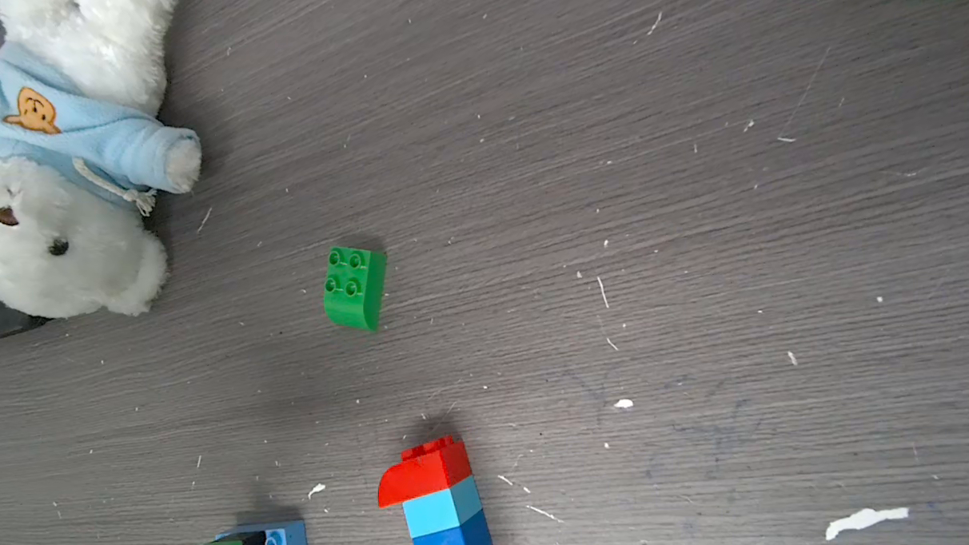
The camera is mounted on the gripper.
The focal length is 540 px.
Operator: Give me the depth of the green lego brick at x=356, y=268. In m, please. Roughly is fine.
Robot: 0.34
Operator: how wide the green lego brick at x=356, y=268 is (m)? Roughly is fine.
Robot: 0.04
